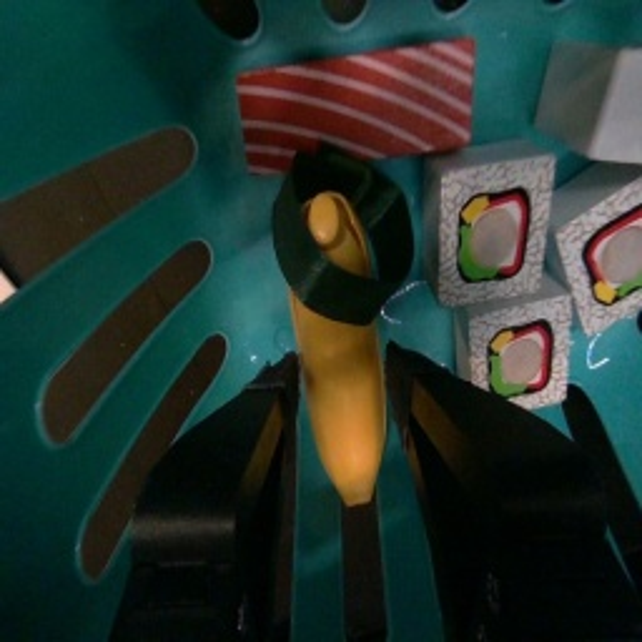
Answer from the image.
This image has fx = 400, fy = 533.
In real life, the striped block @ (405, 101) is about 72 mm long.
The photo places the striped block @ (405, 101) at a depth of 123 mm.
